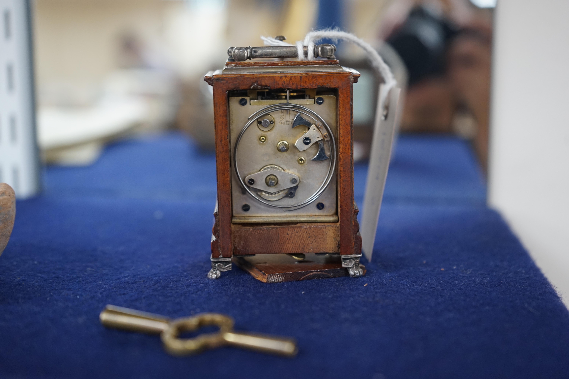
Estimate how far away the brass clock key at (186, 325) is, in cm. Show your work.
Edge pixels: (103, 325), (294, 341)
Actual size ≈ 7.1 cm
Size in the image = √((294 - 103)² + (341 - 325)²) = 192 px
Focal length ≈ 1270 px
Depth = focal length × actual size / size in the image = 1270 × 7.1 / 192 = 47.0 cm
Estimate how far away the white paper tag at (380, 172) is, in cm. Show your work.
Edge pixels: (393, 87), (368, 260)
Actual size ≈ 7.6 cm
Size in the image = √((393 - 368)² + (260 - 87)²) = 175 px
Depth = focal length × actual size / size in the image = 1270 × 7.6 / 175 = 55.2 cm
